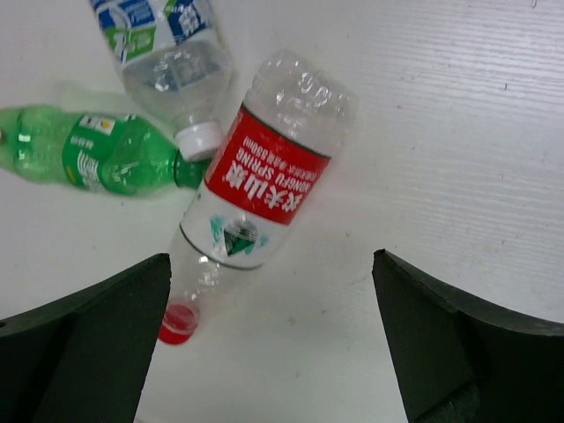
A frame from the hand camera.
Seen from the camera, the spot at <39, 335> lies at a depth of 2.8 in.
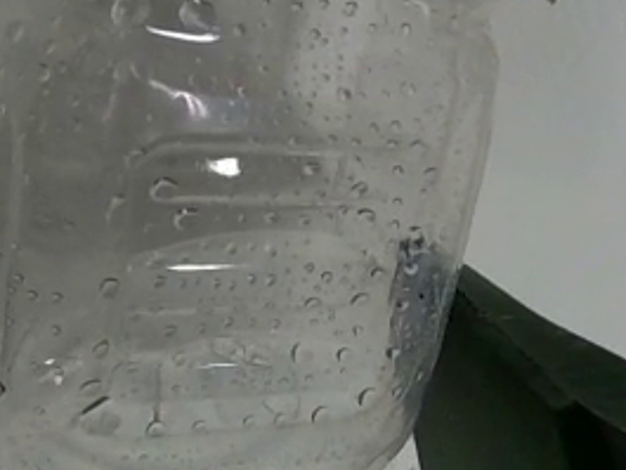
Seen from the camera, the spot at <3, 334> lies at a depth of 4.4 in.
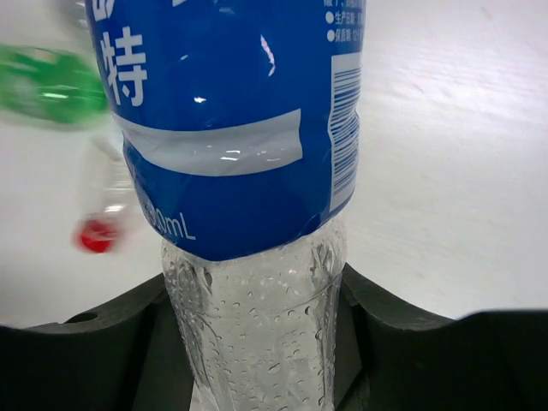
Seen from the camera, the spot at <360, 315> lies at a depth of 2.9 in.
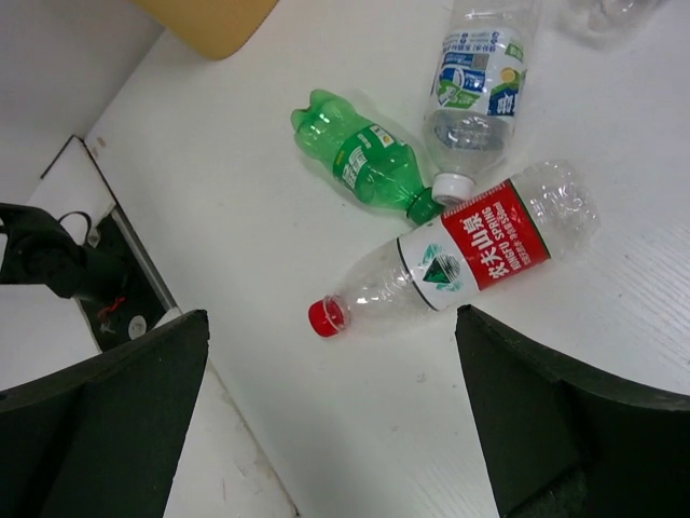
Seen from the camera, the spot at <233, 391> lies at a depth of 16.6 in.
